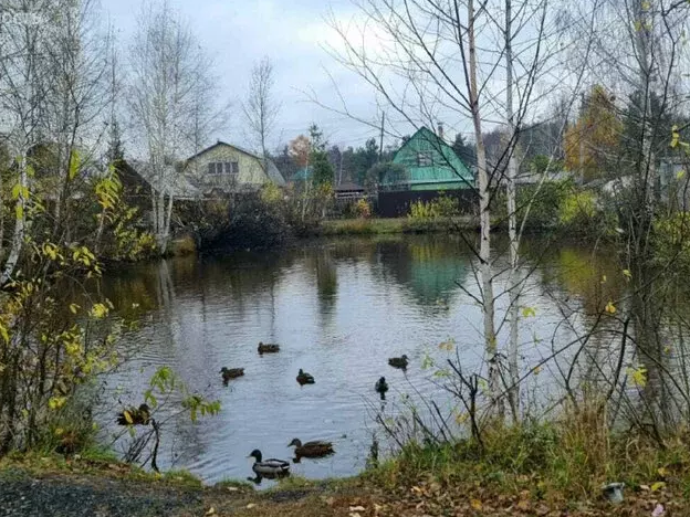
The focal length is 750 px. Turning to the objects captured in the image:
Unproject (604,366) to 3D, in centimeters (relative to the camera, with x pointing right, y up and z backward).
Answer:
(294, -123, -836)

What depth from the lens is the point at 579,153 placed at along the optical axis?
8239 millimetres

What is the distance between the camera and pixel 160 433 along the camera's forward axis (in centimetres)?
878

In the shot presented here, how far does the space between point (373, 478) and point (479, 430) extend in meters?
0.90

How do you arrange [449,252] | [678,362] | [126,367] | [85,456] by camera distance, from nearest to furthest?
[85,456] < [678,362] < [126,367] < [449,252]

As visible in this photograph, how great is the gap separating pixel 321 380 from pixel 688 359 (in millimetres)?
5087

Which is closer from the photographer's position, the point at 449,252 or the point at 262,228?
the point at 449,252

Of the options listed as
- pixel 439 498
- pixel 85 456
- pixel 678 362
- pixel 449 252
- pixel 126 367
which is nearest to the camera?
pixel 439 498

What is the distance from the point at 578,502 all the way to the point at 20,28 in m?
17.0

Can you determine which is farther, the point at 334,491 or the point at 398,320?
the point at 398,320

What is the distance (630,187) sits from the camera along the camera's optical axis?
6258 millimetres

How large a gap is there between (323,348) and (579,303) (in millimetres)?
5348

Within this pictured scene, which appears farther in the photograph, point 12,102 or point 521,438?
point 12,102

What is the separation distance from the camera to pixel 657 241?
6437 mm

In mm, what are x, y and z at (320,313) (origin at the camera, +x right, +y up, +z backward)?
(-553, -1249, -17279)

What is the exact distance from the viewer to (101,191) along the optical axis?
20.7ft

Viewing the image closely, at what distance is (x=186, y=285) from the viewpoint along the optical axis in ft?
76.6

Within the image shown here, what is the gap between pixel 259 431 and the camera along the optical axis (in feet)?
29.6

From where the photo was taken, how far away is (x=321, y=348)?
13389mm

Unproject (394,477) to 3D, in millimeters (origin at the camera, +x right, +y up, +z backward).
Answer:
(350, -1550, -5307)

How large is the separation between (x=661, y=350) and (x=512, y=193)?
2.03 metres

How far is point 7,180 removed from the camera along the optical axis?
1570 centimetres

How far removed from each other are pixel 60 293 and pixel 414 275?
16218 millimetres
